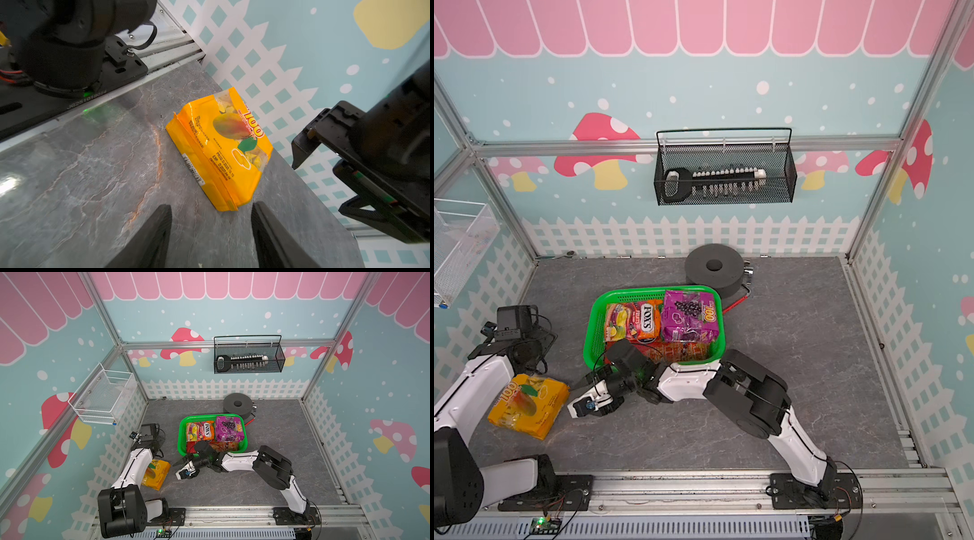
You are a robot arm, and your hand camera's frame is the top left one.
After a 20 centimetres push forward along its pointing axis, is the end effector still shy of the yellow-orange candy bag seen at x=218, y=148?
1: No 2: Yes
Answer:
1: No
